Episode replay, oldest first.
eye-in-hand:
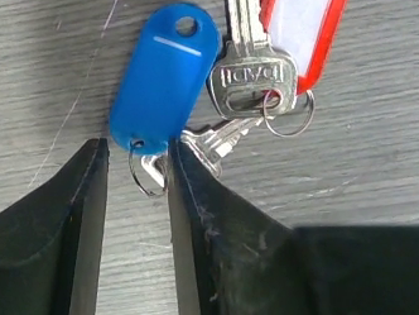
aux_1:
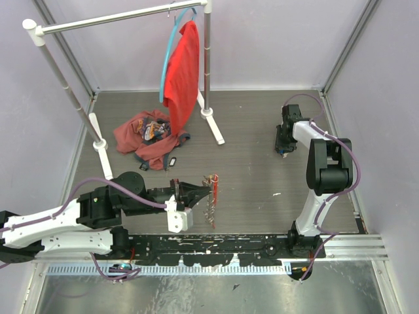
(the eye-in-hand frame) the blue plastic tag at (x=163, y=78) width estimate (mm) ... 22
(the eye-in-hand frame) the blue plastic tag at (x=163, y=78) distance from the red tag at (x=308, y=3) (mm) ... 44
